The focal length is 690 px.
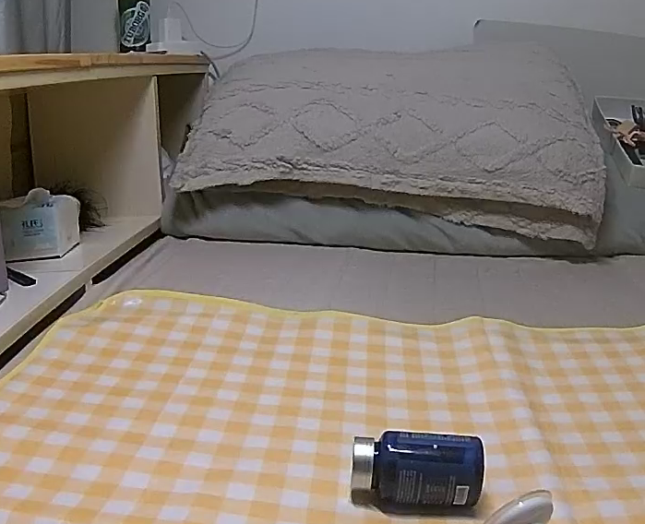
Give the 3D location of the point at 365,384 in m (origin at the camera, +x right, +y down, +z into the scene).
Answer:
(0.042, 0.117, 0.656)

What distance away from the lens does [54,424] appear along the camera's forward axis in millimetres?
530

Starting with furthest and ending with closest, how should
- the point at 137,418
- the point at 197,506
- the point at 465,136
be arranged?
the point at 465,136 → the point at 137,418 → the point at 197,506

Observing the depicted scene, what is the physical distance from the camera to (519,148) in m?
1.080

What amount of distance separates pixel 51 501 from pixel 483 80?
997 mm

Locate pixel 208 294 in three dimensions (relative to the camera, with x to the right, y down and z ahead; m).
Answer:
(-0.148, 0.041, 0.893)

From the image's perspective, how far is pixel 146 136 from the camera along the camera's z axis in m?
1.154

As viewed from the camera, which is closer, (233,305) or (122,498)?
(122,498)

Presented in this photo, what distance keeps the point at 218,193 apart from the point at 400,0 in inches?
23.92

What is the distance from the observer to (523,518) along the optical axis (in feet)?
1.275

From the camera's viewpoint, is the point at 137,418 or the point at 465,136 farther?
the point at 465,136

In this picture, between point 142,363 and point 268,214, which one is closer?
point 142,363

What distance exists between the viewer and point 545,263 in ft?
3.612

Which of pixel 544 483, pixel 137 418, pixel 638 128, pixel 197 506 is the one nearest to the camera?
pixel 197 506

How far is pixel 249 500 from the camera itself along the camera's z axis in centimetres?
45.3

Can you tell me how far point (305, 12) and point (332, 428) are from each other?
1072 millimetres

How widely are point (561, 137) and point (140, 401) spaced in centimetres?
81.2

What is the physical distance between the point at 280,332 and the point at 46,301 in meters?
0.278

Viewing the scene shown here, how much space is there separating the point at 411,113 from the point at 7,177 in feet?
2.256

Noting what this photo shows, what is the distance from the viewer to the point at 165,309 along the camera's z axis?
0.789 metres

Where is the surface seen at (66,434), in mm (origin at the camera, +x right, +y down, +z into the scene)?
(-205, 132, 514)

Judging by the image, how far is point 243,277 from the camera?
3.192ft

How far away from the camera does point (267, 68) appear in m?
1.216
